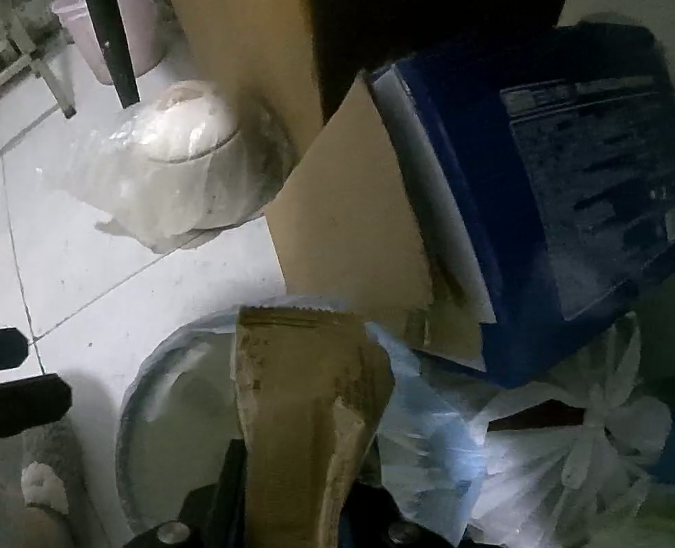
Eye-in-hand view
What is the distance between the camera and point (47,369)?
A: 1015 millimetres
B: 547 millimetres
B: 547 millimetres
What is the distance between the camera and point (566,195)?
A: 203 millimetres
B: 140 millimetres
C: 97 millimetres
A: 203 millimetres
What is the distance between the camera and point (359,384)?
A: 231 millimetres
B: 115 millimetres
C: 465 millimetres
B: 115 millimetres
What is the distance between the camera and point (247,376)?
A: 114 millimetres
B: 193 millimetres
A: 114 millimetres
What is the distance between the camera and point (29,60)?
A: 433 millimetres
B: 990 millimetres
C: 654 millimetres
C: 654 millimetres
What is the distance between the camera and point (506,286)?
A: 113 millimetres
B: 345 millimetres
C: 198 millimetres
C: 198 millimetres
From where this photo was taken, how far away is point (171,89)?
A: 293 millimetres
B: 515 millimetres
B: 515 millimetres
